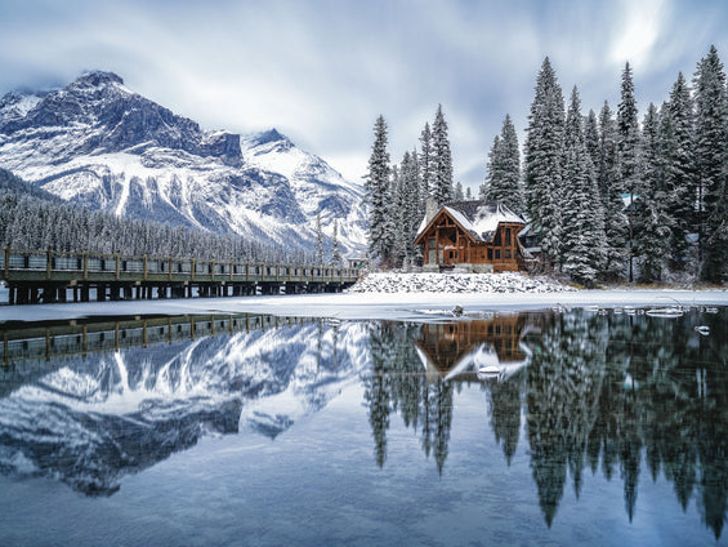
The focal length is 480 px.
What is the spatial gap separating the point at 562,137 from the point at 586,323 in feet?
127

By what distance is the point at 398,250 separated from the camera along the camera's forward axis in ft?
207

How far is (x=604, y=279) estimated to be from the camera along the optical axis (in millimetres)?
49073

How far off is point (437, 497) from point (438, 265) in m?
43.6

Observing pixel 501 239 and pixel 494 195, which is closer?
pixel 501 239

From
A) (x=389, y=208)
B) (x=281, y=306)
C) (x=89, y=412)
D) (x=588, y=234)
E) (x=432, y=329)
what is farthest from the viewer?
(x=389, y=208)

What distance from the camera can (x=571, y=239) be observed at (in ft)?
148

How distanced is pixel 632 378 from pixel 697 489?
483cm

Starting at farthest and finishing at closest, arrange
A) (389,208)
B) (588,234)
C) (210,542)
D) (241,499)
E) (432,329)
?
(389,208)
(588,234)
(432,329)
(241,499)
(210,542)

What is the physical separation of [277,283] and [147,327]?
33.5m

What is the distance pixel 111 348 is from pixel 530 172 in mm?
48270

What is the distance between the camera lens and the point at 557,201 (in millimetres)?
45751

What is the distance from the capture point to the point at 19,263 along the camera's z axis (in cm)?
2785

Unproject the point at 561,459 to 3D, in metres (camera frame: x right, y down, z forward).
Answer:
(1.95, 1.85, 4.74)

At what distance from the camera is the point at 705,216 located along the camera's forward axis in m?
45.8

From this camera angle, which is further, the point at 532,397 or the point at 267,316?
the point at 267,316

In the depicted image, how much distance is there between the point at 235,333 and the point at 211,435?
389 inches

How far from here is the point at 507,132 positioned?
6019 centimetres

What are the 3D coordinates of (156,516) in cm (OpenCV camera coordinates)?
(-161, 189, 369)

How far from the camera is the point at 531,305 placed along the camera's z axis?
29.5m

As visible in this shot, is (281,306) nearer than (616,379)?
No

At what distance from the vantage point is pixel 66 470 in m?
4.61

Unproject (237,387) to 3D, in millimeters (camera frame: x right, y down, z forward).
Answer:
(-2129, 1924, 8025)
